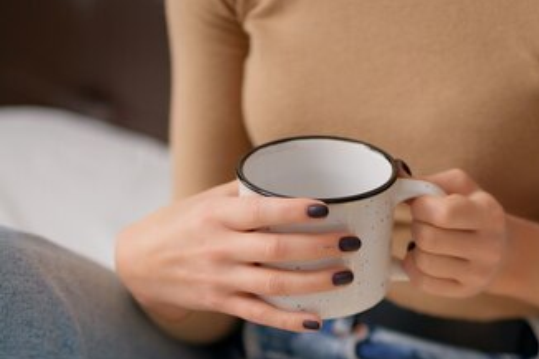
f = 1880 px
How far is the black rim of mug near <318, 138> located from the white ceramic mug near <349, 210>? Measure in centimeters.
approx 8.2 centimeters
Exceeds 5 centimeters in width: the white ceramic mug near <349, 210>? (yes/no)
yes
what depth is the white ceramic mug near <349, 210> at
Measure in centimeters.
I'd say 100.5 centimeters.
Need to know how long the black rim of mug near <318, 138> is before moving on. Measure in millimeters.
Somewhere around 89 millimeters.
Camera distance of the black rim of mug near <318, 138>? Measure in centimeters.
That's 106.8 centimeters.
